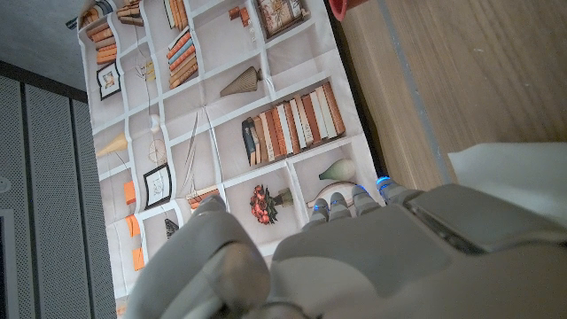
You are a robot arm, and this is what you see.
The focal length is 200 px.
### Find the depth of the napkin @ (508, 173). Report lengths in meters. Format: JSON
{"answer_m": 0.097}

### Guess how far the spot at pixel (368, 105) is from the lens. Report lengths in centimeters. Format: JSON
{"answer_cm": 45.6}

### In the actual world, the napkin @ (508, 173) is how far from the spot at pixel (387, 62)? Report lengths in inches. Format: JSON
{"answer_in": 10.0}

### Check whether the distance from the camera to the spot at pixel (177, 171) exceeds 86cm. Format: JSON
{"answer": false}

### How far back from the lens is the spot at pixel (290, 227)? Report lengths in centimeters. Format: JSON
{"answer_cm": 48.9}

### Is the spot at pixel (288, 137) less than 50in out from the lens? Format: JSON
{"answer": true}

